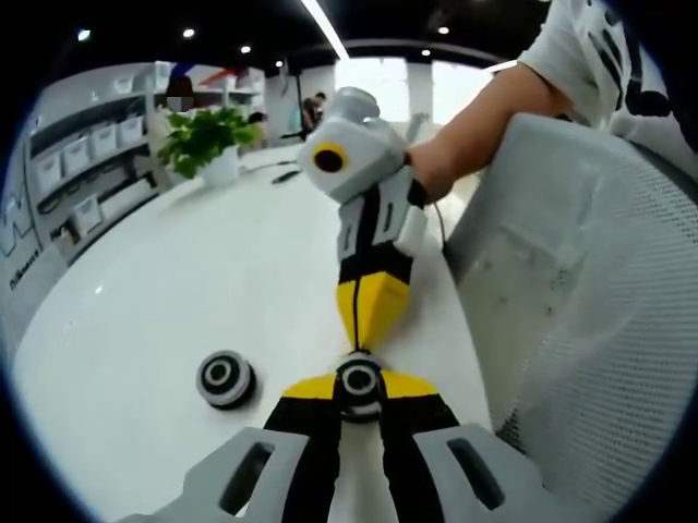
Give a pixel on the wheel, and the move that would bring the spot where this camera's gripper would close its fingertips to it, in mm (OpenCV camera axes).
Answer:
[359,387], offset (-1, 10, 5)

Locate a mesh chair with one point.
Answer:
[589, 282]

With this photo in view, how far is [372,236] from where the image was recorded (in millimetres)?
187

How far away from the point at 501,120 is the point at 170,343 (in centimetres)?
40.9

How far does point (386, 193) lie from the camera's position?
0.546 feet

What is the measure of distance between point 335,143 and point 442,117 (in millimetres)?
4744

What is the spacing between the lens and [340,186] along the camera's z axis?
0.184m

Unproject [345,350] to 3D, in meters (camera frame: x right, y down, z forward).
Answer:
(-0.007, 0.059, 0.159)

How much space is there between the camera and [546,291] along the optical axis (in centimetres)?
14.0

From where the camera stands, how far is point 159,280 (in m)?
0.240

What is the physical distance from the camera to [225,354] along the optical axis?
0.136 m

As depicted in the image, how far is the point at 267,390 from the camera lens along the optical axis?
132 millimetres

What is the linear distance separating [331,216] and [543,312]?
30.8 cm

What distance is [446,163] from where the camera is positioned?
0.207 m

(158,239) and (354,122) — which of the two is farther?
(158,239)

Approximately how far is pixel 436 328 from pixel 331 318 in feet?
0.280

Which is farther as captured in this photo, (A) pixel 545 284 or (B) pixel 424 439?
(A) pixel 545 284

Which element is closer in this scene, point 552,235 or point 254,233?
point 552,235

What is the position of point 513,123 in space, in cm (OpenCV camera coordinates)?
(16.3, -14.9, 16.1)
